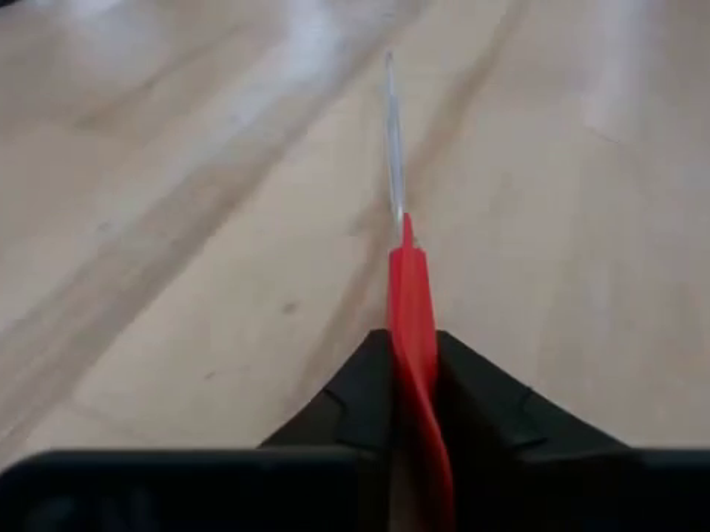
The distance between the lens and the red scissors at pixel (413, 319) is 10.3 cm.
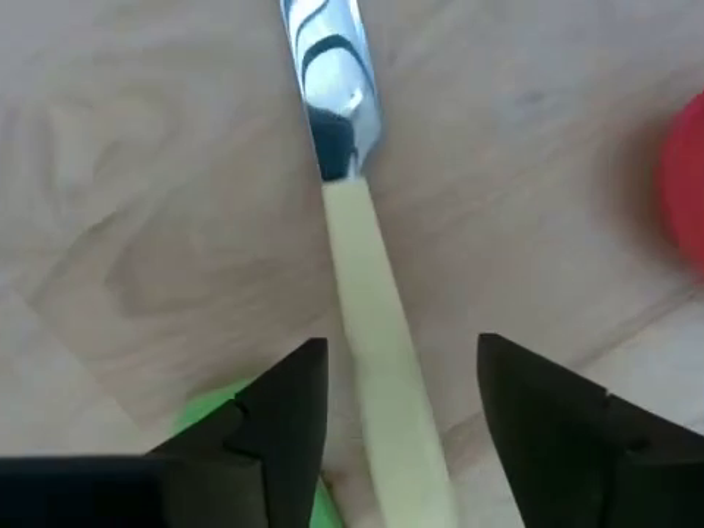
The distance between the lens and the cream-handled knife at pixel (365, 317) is 10.7 cm.
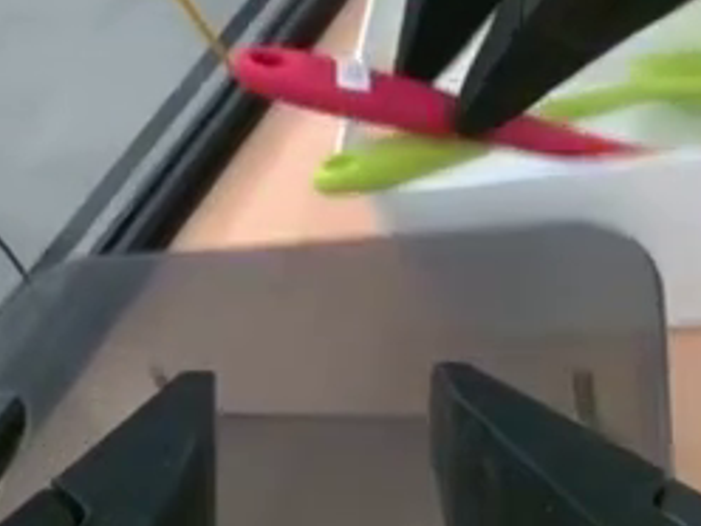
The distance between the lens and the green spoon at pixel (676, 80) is 34.1 cm.
